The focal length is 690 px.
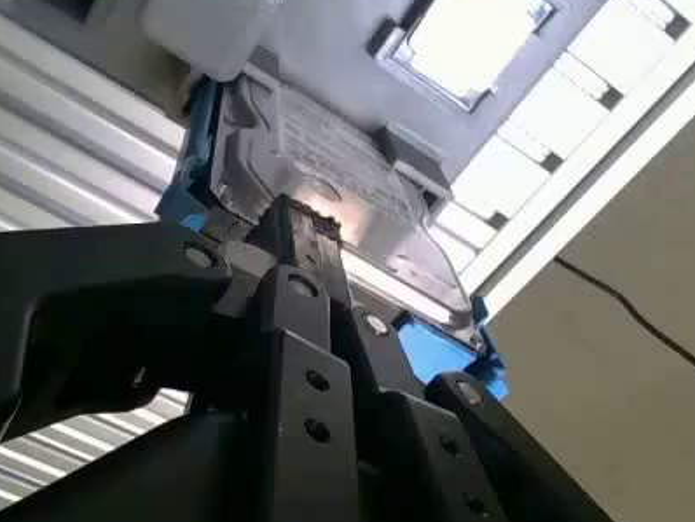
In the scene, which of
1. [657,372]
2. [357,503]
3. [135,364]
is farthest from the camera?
[657,372]

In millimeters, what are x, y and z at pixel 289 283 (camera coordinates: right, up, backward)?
(-10, -4, -121)

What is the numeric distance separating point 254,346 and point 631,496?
180.2cm

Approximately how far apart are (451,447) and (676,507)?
6.186 feet

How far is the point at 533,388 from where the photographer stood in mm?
1456

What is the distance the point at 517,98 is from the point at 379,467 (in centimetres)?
26.1

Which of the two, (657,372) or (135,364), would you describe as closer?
(135,364)

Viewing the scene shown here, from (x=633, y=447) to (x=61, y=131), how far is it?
5.075 ft

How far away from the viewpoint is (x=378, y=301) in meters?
0.196

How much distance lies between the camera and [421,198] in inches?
11.59

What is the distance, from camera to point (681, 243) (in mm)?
1296

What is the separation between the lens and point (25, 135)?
12.51 inches

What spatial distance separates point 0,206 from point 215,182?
0.208 metres

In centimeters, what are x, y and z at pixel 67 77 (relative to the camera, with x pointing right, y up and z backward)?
(-12.9, 8.5, -30.6)

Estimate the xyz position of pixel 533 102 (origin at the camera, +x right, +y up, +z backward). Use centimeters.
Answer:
(8.7, 7.5, -33.7)

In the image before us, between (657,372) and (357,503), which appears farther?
(657,372)

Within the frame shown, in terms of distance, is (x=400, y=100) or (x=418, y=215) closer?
(x=418, y=215)

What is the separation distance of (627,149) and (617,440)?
1.365 meters

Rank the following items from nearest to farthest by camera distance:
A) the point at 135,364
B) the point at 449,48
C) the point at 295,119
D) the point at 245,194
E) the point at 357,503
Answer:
the point at 357,503, the point at 135,364, the point at 245,194, the point at 295,119, the point at 449,48

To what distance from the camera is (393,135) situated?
12.77 inches

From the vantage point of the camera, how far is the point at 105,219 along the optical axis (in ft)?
1.138

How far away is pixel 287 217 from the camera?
0.528 feet

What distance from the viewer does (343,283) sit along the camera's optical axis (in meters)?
0.144
